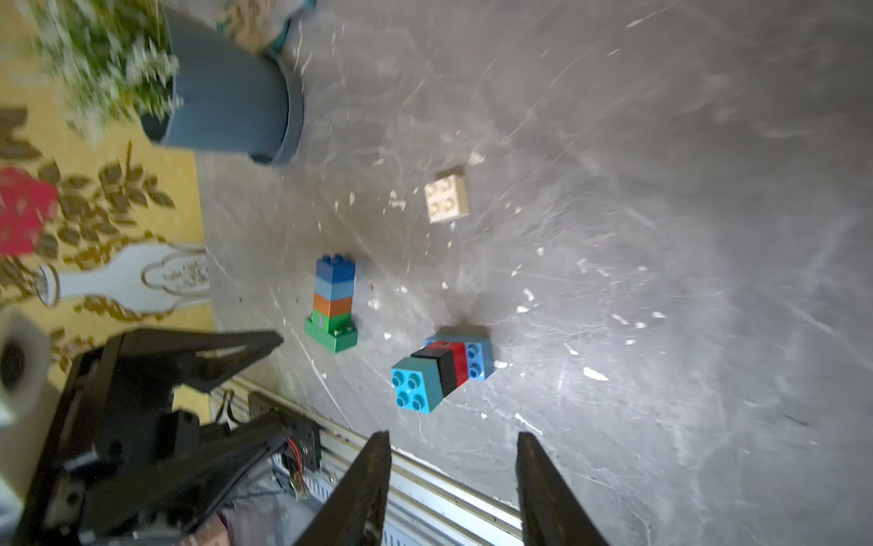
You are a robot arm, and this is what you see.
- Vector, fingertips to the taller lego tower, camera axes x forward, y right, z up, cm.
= (26.6, -13.4, 1.4)
